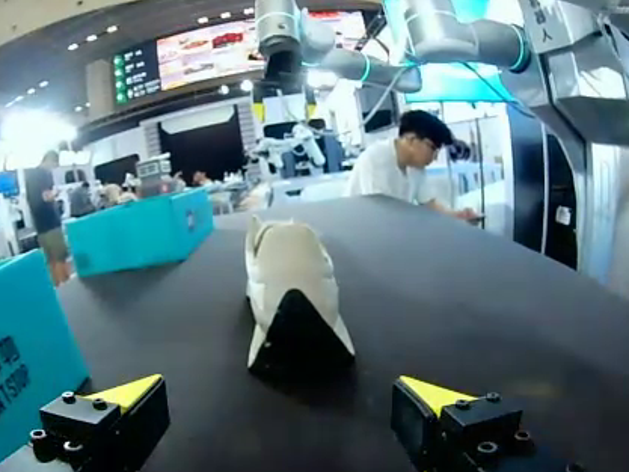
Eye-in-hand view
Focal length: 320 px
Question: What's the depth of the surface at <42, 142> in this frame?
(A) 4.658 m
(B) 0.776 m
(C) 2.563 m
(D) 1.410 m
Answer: A

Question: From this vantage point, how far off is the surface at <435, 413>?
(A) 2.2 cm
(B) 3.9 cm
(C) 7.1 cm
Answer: C

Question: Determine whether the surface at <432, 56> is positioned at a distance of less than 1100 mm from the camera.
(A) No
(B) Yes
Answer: B

